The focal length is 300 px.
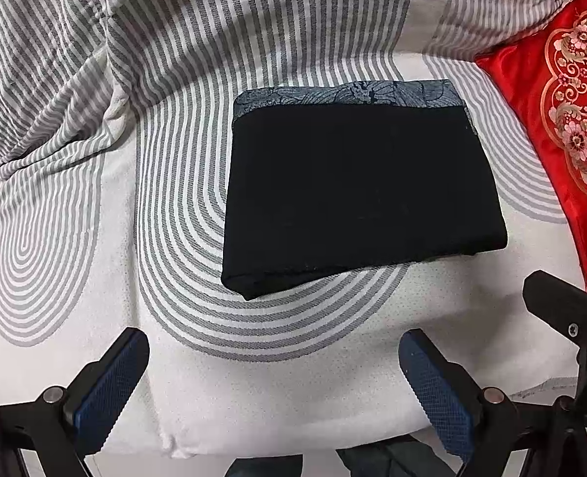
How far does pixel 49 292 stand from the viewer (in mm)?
314

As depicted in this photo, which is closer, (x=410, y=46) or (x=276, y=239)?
(x=276, y=239)

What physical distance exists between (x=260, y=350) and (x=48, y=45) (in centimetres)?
46.6

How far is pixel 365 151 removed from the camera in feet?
0.863

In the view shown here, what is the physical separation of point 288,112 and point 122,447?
443mm

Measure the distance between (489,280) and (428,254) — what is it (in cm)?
12.3

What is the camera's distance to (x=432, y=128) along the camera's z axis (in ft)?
0.870

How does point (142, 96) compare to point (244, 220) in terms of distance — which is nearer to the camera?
point (244, 220)

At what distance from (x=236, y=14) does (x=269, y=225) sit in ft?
0.788

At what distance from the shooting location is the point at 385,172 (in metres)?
0.257

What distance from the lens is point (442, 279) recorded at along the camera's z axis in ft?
0.972

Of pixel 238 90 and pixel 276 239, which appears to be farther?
pixel 238 90

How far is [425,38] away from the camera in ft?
1.090

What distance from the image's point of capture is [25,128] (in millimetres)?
306

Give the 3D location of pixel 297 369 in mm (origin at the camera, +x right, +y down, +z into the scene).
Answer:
(5, 132, 287)

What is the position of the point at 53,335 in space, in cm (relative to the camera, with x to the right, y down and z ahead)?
(-32.2, 13.2, 30.0)

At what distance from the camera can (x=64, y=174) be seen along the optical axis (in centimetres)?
35.9
